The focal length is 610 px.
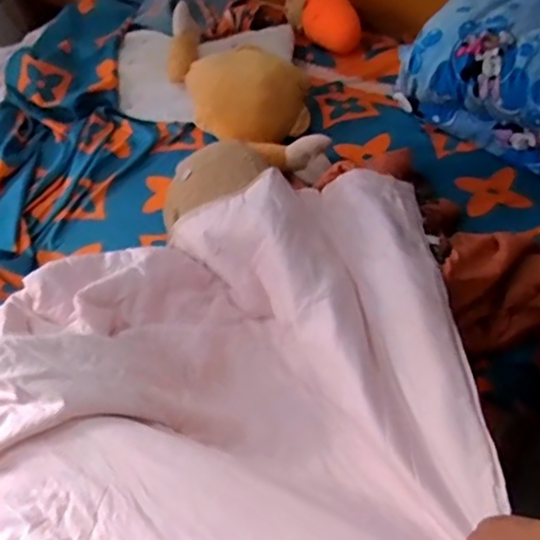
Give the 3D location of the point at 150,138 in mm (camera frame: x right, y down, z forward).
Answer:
(-305, -341, 1679)

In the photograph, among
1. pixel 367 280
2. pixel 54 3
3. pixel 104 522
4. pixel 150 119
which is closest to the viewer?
pixel 104 522

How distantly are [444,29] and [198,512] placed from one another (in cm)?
108.0

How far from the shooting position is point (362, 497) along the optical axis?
0.771 metres

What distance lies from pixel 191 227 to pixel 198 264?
76 mm

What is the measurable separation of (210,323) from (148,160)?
0.703 m

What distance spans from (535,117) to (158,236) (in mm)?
844

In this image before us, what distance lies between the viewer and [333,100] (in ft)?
5.543

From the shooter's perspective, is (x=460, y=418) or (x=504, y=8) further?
(x=504, y=8)

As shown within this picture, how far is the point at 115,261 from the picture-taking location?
1.273 metres

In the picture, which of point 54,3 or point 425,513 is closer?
point 425,513

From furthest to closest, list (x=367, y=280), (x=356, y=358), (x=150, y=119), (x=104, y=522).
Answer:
(x=150, y=119) → (x=367, y=280) → (x=356, y=358) → (x=104, y=522)

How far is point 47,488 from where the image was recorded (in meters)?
0.856

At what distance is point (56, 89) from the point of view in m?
1.779

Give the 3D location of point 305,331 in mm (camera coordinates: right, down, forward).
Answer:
(57, 98, 962)

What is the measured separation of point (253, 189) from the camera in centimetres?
118.5

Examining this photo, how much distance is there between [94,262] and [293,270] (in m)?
0.448

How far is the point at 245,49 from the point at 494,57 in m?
0.667

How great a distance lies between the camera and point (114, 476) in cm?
82.0

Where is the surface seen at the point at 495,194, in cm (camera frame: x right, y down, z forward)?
(51.6, -17.2, 135.8)

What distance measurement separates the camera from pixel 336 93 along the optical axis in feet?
5.544

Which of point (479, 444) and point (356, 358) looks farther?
point (356, 358)

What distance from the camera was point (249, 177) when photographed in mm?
1299
